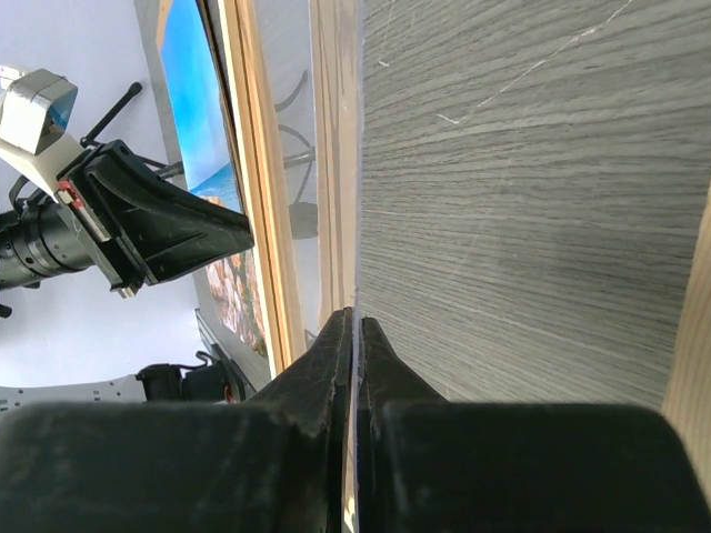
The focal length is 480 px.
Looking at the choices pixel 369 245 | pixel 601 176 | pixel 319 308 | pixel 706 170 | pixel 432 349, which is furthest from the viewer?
pixel 319 308

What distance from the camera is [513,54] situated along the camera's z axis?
139 millimetres

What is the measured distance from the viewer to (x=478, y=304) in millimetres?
179

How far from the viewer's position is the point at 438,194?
0.186m

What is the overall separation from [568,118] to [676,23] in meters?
0.032

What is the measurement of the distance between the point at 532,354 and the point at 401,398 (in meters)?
0.093

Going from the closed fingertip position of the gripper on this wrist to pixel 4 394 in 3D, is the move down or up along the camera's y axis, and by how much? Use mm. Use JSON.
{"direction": "down", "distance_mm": 135}

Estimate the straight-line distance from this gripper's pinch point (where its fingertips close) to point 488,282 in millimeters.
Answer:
54

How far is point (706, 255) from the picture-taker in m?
0.102

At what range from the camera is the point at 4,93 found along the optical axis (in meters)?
0.288

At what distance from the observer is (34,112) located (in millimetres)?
287

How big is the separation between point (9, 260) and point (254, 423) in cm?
39.2

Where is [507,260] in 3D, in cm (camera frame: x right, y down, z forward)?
(5.1, -0.2, 16.0)

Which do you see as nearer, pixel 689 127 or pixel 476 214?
pixel 689 127

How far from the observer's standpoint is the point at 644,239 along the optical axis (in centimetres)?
11.6

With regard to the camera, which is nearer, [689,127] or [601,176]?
[689,127]

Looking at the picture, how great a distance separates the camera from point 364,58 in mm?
211

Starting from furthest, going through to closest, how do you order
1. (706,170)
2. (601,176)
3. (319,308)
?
(319,308)
(601,176)
(706,170)

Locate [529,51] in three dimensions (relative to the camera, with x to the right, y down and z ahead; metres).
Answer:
(0.049, -0.061, 0.134)

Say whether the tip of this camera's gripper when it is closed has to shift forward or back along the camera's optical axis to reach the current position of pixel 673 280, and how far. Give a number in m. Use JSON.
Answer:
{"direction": "back", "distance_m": 0.038}

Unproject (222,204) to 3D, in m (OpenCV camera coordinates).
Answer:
(-0.145, -0.067, 0.528)

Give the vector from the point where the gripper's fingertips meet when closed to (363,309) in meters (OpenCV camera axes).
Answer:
(0.005, 0.007, 0.123)

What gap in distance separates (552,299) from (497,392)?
0.051 metres

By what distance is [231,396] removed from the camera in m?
0.753

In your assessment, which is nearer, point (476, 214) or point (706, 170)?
point (706, 170)

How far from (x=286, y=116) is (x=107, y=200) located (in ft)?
0.433

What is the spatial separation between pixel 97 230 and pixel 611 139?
0.311m
